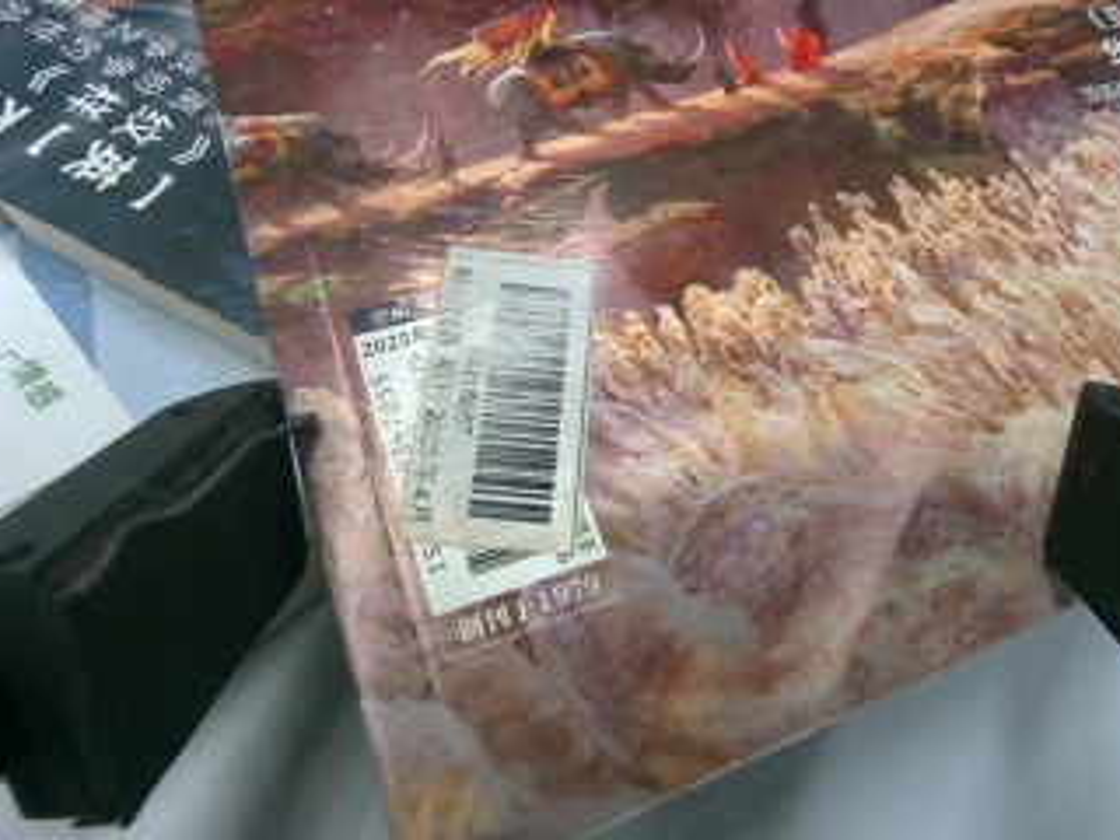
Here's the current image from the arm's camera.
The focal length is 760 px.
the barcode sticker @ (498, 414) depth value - 3.2 inches
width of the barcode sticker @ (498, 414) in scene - 0.7 inches
